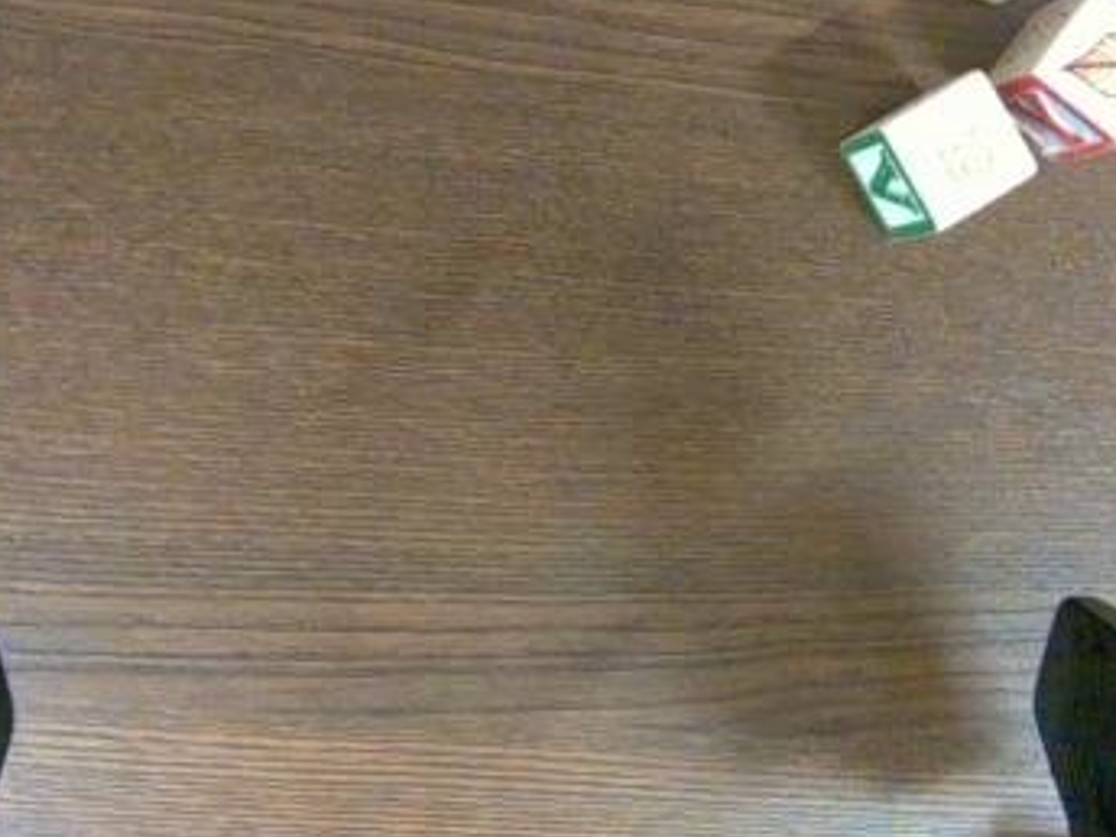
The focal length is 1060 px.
[request] Would the robot find the green-faced cube at pixel column 942, row 157 narrow enough for its fingers, which open to 1.6 centimetres?
(A) Yes
(B) No
[reply] (B) No
[request] To place the green-faced cube at pixel column 942, row 157 at the horizontal centre of the image, should we move it left or right?
(A) right
(B) left
[reply] (B) left
